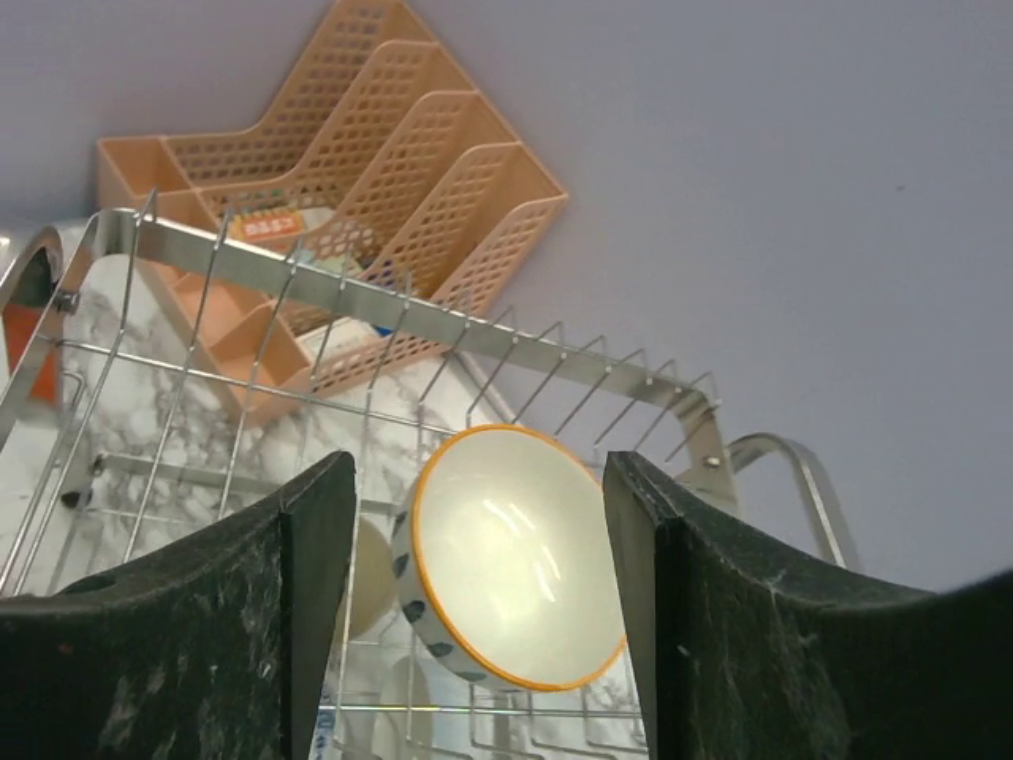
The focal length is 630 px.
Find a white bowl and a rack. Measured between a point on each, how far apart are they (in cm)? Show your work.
White bowl: pixel (504, 573), depth: about 25.6 cm
Rack: pixel (500, 727), depth: about 58.0 cm
Offset in the image plane: about 24.4 cm
Depth offset = 58.0 - 25.6 = 32.4 cm
Total distance = sqrt(offset in the image plane^2 + depth offset^2) = sqrt(24.4^2 + 32.4^2) = 40.6 cm
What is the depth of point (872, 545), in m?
0.577
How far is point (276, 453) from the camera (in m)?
0.639
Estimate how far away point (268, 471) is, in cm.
62.5
